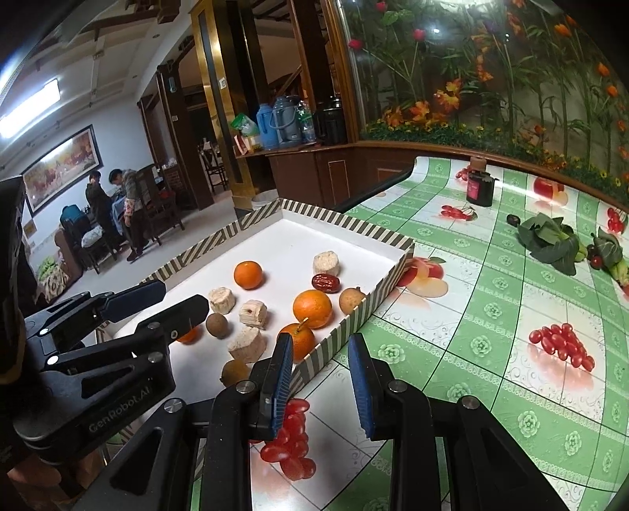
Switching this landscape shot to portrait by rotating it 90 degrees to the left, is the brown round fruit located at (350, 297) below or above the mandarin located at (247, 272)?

above

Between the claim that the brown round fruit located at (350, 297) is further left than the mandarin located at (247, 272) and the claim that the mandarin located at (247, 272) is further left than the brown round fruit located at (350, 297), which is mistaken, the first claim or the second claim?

the first claim

